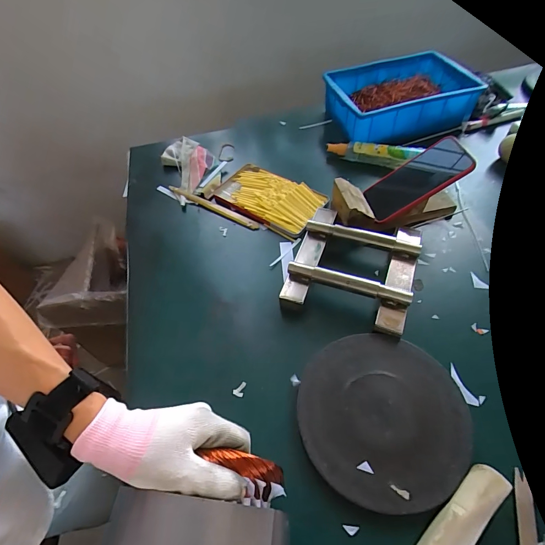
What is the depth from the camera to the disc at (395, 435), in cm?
40.3
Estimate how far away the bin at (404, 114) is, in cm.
77.1
